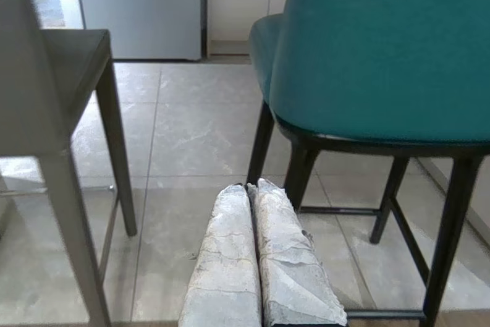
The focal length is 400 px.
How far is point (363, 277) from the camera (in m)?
1.060
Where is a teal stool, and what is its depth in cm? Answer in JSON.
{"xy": [406, 75], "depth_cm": 45.5}
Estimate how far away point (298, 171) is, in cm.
63.5
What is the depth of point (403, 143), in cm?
53.4
